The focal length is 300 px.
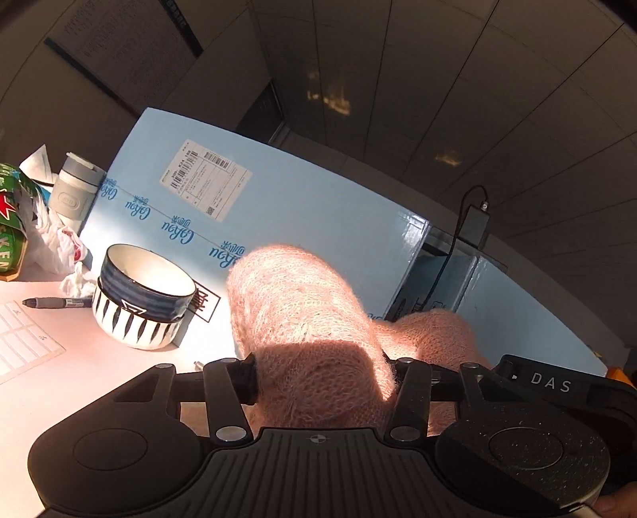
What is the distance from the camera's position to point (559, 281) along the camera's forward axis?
3.554m

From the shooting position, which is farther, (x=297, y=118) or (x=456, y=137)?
(x=297, y=118)

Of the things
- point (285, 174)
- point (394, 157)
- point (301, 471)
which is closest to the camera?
point (301, 471)

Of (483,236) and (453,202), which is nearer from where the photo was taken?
(483,236)

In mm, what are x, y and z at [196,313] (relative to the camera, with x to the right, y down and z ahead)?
(-155, 49, 350)

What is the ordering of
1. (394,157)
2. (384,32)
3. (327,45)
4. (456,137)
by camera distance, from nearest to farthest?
(384,32) < (327,45) < (456,137) < (394,157)

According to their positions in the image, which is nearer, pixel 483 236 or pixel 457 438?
pixel 457 438

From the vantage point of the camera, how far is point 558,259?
3.105 meters

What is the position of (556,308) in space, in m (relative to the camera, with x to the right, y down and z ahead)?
(3.782, 0.536, 3.617)

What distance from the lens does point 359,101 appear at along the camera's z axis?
2.685 metres

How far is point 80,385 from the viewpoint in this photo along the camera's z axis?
163 mm

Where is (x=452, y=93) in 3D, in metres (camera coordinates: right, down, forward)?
(1.061, -1.443, 1.882)

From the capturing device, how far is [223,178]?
358 millimetres

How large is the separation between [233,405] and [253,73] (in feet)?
11.053

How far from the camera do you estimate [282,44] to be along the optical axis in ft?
7.252

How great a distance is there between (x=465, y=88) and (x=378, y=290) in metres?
2.272

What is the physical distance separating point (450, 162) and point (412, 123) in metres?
0.642

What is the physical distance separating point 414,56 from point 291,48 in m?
1.232

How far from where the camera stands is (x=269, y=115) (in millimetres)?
3491

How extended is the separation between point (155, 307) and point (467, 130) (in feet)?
9.156

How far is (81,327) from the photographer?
0.760 ft

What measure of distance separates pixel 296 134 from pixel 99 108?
326.5cm

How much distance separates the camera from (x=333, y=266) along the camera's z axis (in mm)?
334
